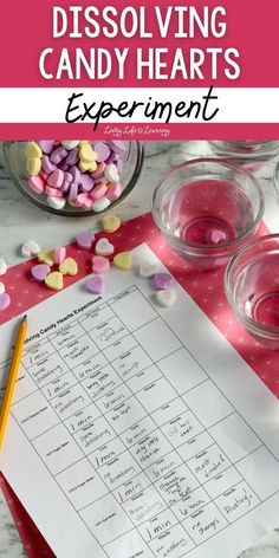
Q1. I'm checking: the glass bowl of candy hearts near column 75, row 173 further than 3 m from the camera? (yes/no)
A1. no

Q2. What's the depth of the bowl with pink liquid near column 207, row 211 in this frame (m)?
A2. ~1.40 m

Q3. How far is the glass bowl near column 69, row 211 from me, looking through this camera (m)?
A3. ~1.40 m

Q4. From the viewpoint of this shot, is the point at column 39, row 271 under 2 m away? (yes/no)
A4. yes

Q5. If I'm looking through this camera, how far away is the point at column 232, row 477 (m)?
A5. ~1.26 m

